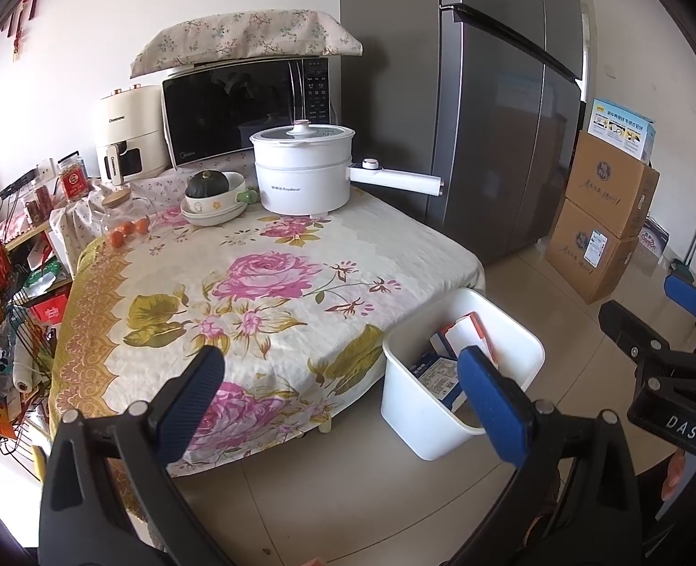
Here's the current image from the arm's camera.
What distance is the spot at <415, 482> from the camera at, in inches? 17.5 in.
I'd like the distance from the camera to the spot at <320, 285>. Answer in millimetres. 425 mm.
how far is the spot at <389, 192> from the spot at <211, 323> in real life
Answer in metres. 0.691 m.
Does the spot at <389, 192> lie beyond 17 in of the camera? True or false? True.
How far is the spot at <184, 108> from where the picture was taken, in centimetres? 49.7 cm.
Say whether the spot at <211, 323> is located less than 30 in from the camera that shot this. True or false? True.
